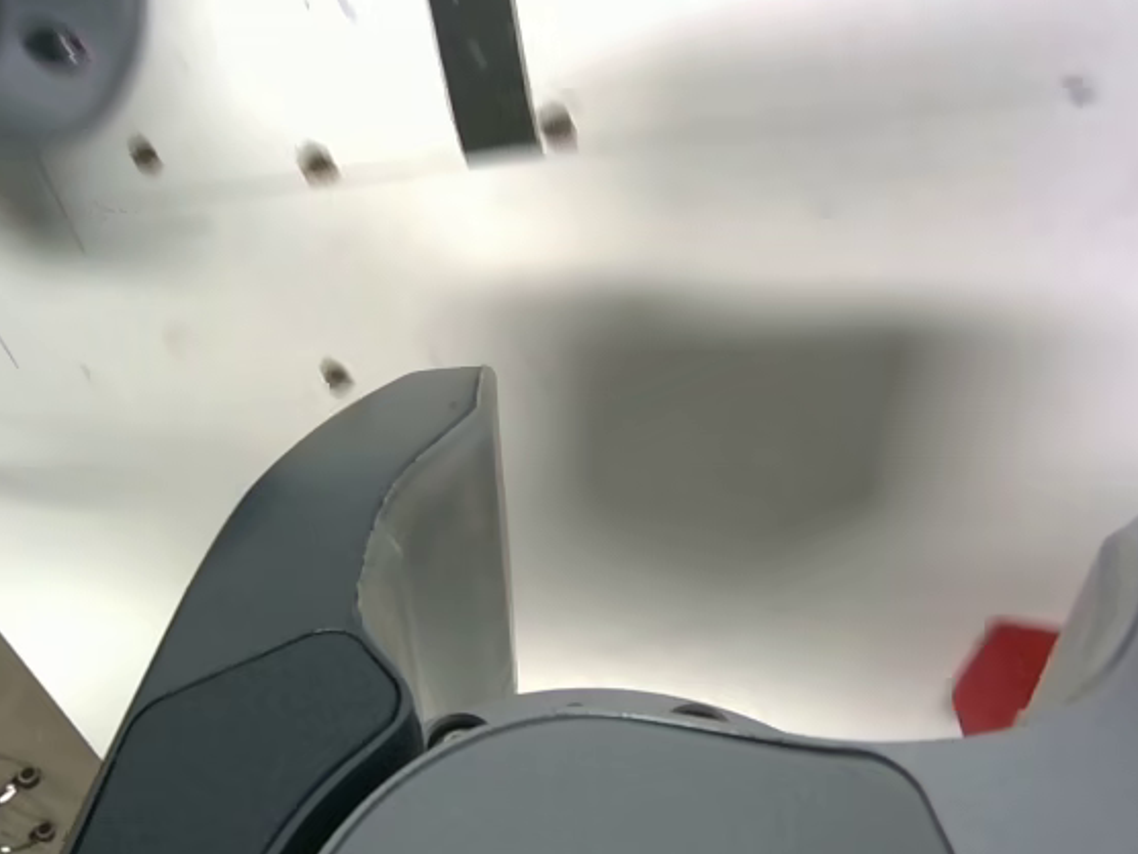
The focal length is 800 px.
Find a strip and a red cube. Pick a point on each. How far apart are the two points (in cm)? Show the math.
Strip: pixel (477, 50), depth ≈ 18.6 cm
Red cube: pixel (1003, 674), depth ≈ 25.7 cm
Difference in the image plane ≈ 23.8 cm
Depth difference = 25.7 - 18.6 = 7.1 cm
Straight-line distance = sqrt(difference in the image plane^2 + depth difference^2) = sqrt(23.8^2 + 7.1^2) = 24.8 cm
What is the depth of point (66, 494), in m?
0.313
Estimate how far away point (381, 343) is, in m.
0.241
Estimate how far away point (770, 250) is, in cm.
20.1
